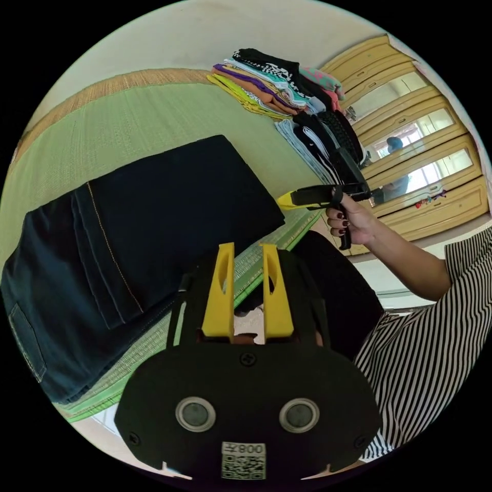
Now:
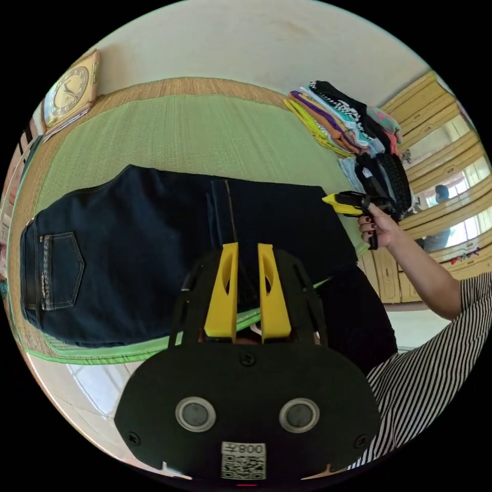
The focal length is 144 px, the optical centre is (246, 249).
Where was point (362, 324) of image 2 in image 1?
[334, 297]
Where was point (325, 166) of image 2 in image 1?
[258, 132]
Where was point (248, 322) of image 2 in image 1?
hidden
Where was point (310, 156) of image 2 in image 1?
[239, 124]
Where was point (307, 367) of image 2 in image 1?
on the gripper
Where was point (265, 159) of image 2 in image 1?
[181, 140]
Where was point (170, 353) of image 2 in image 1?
on the gripper
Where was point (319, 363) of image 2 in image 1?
on the gripper
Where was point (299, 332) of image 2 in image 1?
on the gripper
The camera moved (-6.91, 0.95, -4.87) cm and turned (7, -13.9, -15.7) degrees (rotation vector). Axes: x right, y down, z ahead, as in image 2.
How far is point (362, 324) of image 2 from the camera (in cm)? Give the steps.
In image 1: (334, 297)
Lens distortion: too large to triangulate
Depth ≈ 26.2 cm
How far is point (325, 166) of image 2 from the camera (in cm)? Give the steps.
In image 1: (258, 132)
Lens distortion: too large to triangulate
Depth ≈ 47.3 cm
